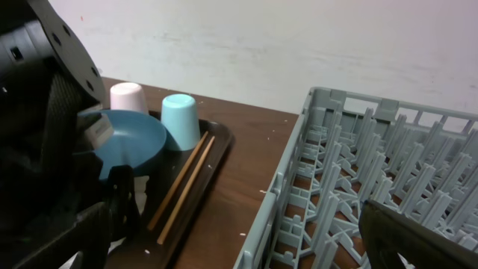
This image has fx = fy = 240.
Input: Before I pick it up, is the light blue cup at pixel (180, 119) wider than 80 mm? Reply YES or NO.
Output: NO.
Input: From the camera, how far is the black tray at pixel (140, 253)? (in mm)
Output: 257 mm.
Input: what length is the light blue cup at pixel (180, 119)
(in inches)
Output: 3.9 in.
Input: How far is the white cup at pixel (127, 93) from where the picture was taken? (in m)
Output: 0.440 m.
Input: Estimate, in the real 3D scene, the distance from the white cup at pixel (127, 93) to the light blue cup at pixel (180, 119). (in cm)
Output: 12.1 cm.
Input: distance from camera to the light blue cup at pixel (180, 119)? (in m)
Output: 0.407 m.
